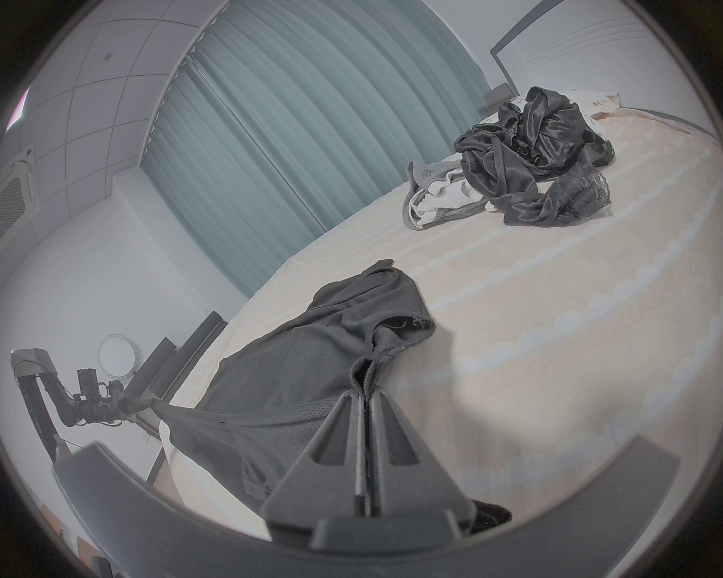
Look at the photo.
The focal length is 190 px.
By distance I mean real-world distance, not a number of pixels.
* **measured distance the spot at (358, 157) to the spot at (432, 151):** 55.7 centimeters.
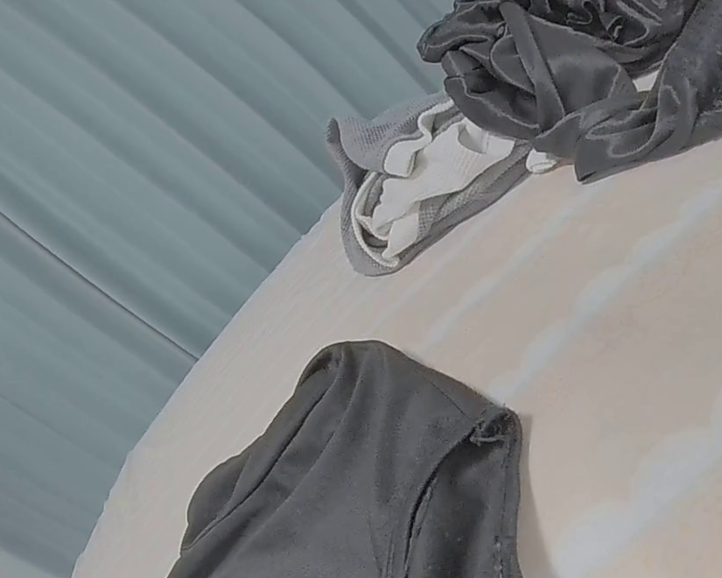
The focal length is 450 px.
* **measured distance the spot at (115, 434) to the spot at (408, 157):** 184.7 centimeters.
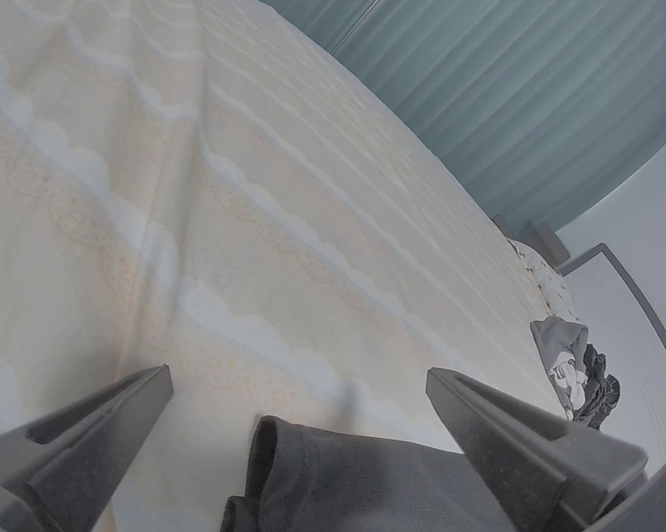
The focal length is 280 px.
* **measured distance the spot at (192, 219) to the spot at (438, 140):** 156.4 centimeters.
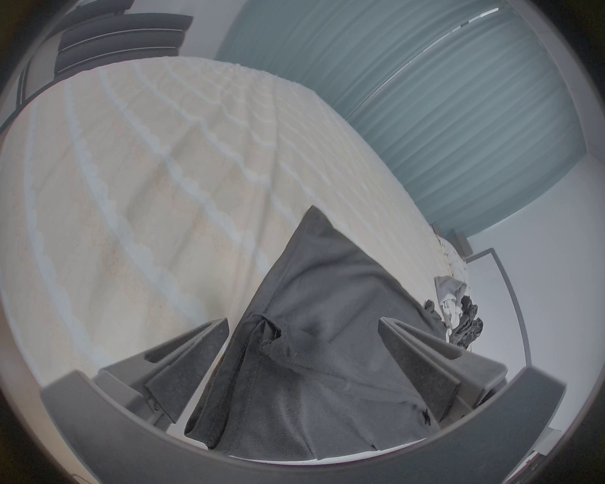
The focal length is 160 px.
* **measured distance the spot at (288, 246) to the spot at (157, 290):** 13.3 centimeters.
